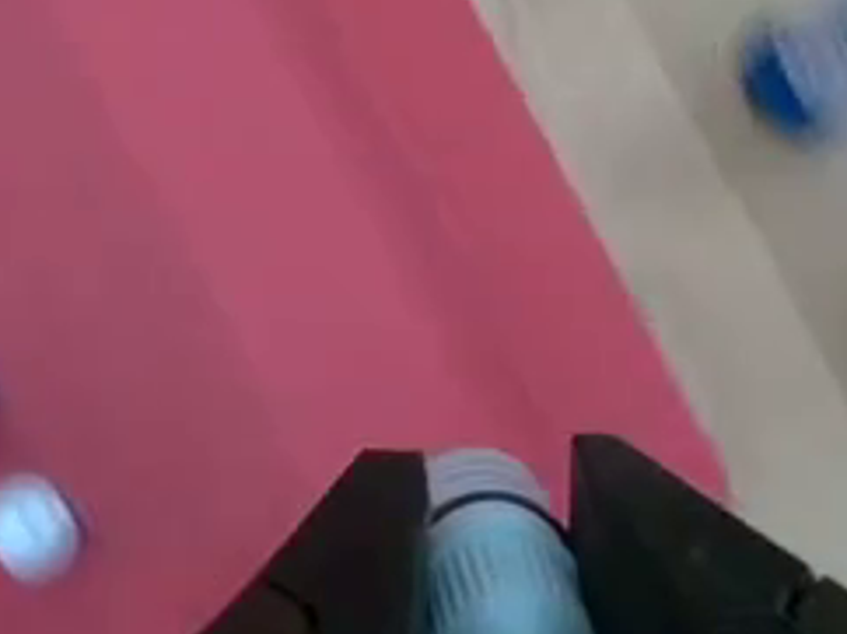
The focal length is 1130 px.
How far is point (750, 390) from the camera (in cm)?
30.2
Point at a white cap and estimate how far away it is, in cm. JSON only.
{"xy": [26, 509], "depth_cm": 25.8}
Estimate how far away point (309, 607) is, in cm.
6.9
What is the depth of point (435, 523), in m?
0.095
